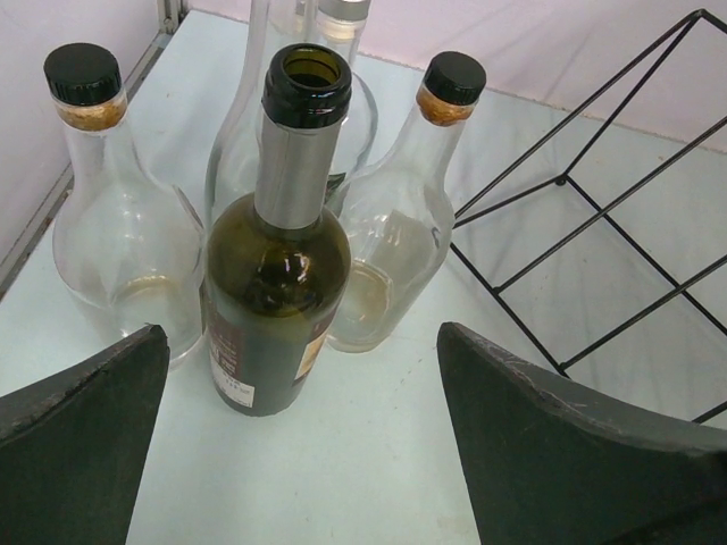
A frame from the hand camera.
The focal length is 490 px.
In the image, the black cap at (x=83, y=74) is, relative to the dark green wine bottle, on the left.
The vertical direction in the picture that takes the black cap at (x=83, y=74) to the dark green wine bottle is down.
